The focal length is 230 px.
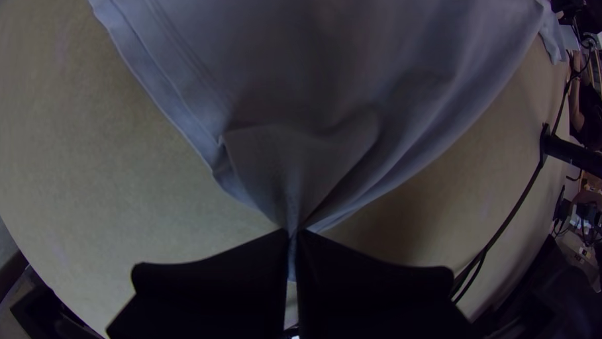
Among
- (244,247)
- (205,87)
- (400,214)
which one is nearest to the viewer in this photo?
(244,247)

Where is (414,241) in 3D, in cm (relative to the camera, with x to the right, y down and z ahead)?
(8.8, 5.5, 15.5)

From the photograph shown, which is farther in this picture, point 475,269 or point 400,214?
point 475,269

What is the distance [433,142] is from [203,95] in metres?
0.13

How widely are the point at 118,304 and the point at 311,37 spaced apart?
9.64 inches

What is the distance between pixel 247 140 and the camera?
10.0cm

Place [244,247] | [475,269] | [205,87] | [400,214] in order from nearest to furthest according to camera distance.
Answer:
1. [244,247]
2. [205,87]
3. [400,214]
4. [475,269]

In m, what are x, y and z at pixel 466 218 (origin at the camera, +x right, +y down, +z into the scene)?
(0.149, 0.044, 0.163)

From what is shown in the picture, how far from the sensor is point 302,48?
9.7 cm

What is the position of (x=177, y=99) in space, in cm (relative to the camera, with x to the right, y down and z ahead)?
(-5.9, -3.4, 9.5)

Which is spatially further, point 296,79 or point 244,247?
point 296,79

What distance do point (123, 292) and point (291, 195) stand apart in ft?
0.53

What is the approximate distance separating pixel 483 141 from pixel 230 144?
190mm

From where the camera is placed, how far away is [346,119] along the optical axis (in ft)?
0.35

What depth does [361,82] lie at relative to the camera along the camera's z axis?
105 millimetres

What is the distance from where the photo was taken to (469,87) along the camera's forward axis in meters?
0.11

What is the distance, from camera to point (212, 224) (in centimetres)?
11.9

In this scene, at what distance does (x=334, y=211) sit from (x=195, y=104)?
3.44 inches

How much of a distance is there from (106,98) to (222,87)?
0.07 meters

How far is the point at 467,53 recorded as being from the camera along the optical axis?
3.94 inches

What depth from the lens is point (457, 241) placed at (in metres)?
0.17

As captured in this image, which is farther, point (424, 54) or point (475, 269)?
point (475, 269)

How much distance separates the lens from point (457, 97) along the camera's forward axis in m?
0.11
